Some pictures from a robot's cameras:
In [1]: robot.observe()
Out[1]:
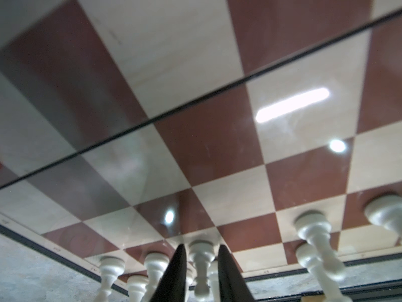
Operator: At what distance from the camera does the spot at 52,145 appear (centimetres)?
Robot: 6.1 cm.
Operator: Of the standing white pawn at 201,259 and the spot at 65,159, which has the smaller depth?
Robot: The spot at 65,159.
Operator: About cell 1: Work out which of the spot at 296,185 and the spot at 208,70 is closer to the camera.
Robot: The spot at 208,70.
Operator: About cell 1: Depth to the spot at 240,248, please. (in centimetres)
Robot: 10.2 cm.
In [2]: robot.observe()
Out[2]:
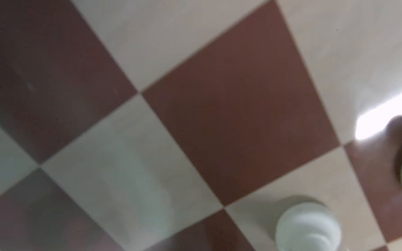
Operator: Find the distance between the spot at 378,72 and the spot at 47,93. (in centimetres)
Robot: 6.6 cm.
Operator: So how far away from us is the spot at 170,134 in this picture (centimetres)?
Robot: 6.9 cm.
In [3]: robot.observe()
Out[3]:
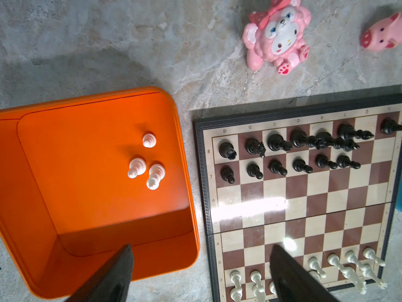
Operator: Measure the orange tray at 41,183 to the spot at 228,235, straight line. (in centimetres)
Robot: 24.5 cm.
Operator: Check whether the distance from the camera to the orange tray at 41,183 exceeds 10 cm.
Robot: Yes.
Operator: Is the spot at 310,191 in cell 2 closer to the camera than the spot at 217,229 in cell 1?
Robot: Yes.
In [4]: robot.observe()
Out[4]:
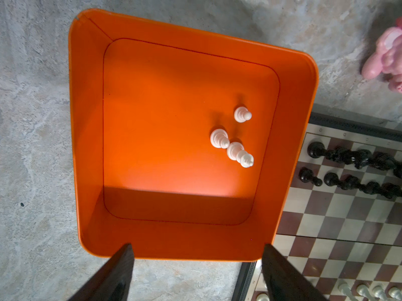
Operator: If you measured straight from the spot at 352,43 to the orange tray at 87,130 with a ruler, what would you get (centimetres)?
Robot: 28.1 cm.
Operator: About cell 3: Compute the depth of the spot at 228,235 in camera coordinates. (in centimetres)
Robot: 23.3 cm.
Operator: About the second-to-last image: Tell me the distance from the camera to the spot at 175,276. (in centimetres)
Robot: 25.7 cm.
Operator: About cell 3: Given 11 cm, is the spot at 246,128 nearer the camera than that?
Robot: No.
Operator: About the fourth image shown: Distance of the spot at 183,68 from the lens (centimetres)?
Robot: 17.2 cm.
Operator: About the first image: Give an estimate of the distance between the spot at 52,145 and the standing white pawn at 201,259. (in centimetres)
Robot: 8.7 cm.
